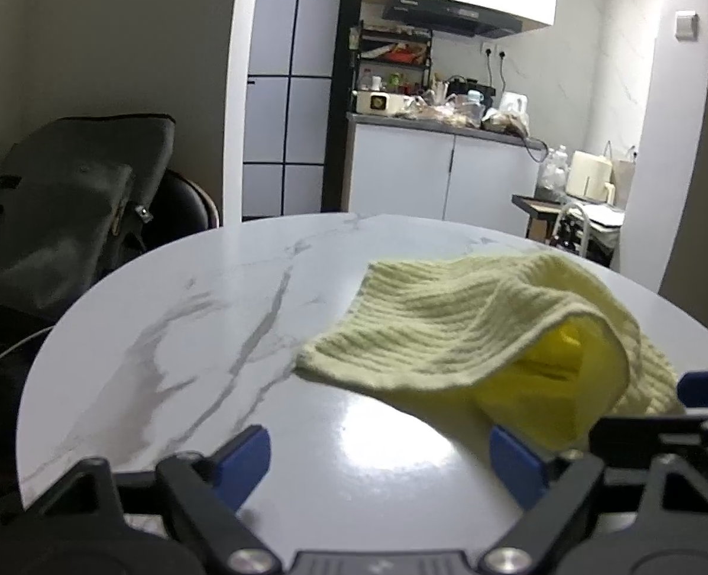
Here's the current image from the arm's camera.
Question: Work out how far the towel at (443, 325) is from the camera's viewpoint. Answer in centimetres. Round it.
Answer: 27 centimetres from the camera.

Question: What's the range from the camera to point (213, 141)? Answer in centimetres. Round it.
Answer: 82 centimetres or so.

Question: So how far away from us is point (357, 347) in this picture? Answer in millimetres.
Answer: It's about 247 millimetres away.

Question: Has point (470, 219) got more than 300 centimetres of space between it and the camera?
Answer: no

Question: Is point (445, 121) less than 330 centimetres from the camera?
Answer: yes

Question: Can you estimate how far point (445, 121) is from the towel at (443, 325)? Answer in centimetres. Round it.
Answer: It's about 198 centimetres.

